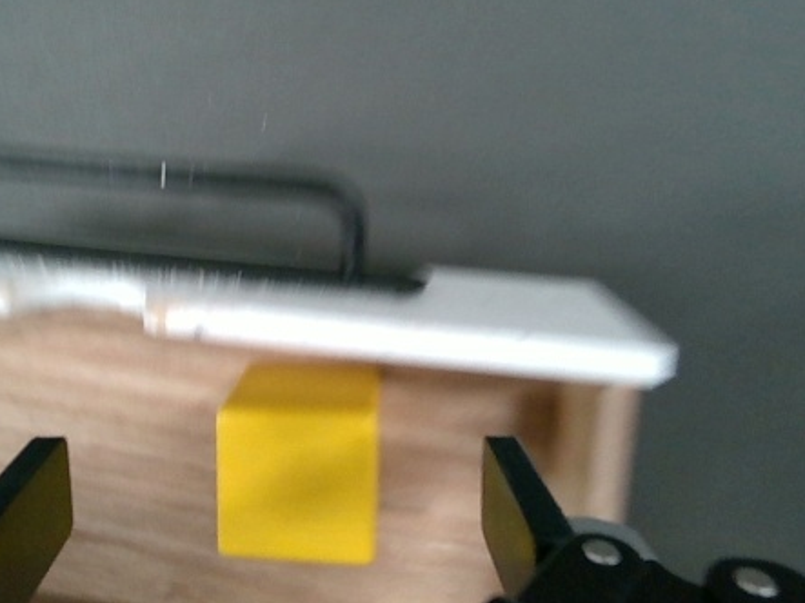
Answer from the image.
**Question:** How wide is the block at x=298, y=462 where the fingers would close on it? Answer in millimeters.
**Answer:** approx. 48mm

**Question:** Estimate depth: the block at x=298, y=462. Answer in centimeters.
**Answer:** approx. 20.7cm

